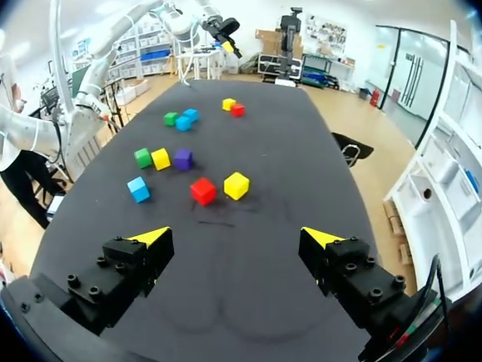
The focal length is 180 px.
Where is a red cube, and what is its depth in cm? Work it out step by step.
Position in the image: (202, 190)
Opposite edges: (195, 183), (212, 200)
Span in pixels = sqrt((212 - 195)**2 + (200 - 183)**2) = 24 px
Physical span ~ 4.1 cm
Distance from the camera = focal length * physical span / span in pixels = 180 * 4.1 / 24 = 30.7 cm
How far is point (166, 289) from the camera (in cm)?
18.3
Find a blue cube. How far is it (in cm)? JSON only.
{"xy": [138, 188], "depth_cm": 27.0}
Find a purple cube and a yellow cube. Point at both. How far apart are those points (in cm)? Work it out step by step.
Purple cube: pixel (184, 155), depth ~ 34.1 cm
Yellow cube: pixel (236, 184), depth ~ 29.5 cm
Difference across the image ~ 11.9 cm
Depth difference = 34.1 - 29.5 = 4.6 cm
Total distance = sqrt(difference across the image**2 + depth difference**2) = sqrt(11.9**2 + 4.6**2) = 12.8 cm
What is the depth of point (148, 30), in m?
3.17
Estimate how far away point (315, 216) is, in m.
0.29
